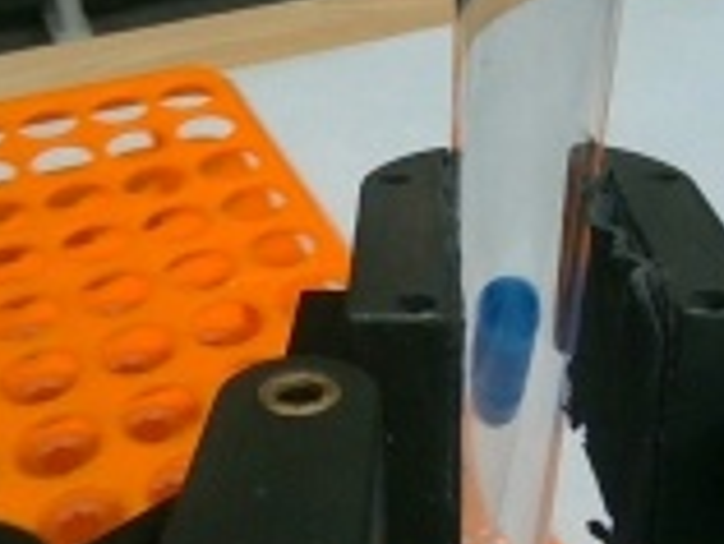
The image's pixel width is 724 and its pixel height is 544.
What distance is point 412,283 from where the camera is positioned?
3.23 inches

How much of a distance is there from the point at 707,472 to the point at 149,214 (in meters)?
0.228

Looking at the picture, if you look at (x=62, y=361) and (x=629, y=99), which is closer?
(x=62, y=361)

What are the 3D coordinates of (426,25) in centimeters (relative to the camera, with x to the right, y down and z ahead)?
(3.5, -13.4, 53.5)

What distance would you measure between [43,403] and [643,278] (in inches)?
7.12

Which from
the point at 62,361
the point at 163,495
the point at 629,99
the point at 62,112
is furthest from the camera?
the point at 629,99

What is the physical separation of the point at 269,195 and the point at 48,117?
3.44 inches

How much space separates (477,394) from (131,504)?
136mm

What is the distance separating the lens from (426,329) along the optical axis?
78 millimetres

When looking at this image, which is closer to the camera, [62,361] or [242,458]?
[242,458]

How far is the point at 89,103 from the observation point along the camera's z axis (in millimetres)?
335

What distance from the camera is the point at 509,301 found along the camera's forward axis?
87mm

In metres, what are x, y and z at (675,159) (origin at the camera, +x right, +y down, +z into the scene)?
(0.128, -0.046, 0.399)

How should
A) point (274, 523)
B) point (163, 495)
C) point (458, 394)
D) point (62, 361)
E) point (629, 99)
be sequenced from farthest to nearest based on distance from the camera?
1. point (629, 99)
2. point (62, 361)
3. point (163, 495)
4. point (458, 394)
5. point (274, 523)

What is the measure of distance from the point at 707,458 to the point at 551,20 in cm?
3.6

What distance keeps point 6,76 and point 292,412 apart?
17.97 inches

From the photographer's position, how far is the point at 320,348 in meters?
0.086

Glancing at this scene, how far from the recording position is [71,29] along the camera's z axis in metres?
1.747

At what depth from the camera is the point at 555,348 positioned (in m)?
0.090

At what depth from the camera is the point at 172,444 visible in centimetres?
22.3

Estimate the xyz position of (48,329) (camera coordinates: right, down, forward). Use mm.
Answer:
(-76, 14, 251)

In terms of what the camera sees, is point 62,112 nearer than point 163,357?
No

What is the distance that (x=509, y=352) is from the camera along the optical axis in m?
0.089
